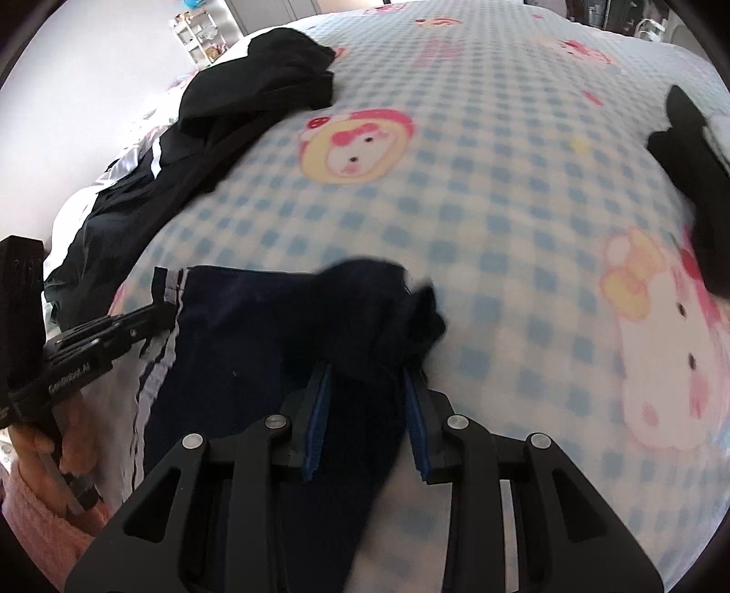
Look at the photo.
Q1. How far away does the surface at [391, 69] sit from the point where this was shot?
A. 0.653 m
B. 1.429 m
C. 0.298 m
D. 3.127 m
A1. C. 0.298 m

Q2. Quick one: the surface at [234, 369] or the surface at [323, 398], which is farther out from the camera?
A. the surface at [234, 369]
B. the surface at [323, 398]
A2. A. the surface at [234, 369]

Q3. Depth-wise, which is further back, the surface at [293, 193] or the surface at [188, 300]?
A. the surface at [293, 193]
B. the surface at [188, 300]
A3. A. the surface at [293, 193]

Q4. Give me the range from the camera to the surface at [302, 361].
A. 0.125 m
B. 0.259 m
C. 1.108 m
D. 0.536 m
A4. A. 0.125 m

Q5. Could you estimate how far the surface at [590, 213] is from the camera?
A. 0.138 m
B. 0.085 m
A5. A. 0.138 m

